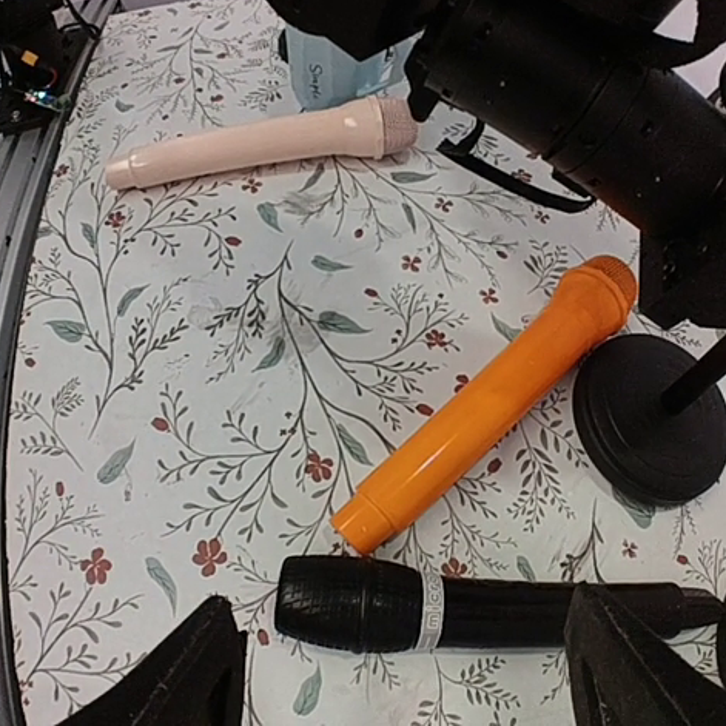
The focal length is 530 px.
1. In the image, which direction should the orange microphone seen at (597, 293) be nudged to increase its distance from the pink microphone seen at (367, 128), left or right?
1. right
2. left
1.
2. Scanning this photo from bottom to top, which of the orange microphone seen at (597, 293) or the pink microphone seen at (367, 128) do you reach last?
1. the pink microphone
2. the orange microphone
1.
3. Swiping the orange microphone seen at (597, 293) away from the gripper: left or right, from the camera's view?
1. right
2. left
1.
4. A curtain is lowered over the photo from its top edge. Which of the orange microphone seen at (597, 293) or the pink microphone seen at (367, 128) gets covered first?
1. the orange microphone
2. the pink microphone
2.
